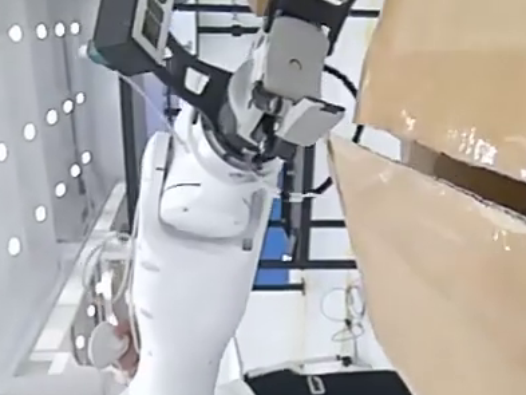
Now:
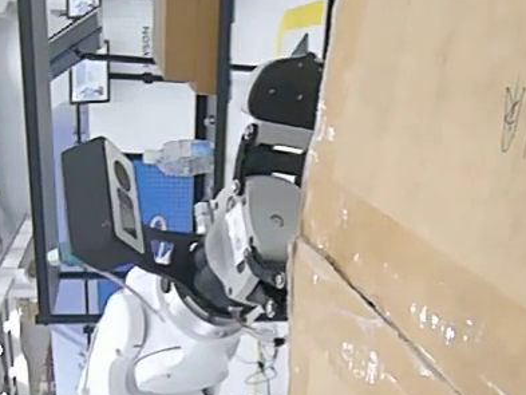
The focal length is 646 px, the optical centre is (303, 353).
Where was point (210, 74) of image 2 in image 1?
hidden
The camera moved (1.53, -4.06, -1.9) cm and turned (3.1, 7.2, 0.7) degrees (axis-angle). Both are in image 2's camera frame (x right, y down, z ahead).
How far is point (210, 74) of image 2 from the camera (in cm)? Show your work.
Same point in image 1: hidden, so can't triangulate
Depth ≈ 127.5 cm
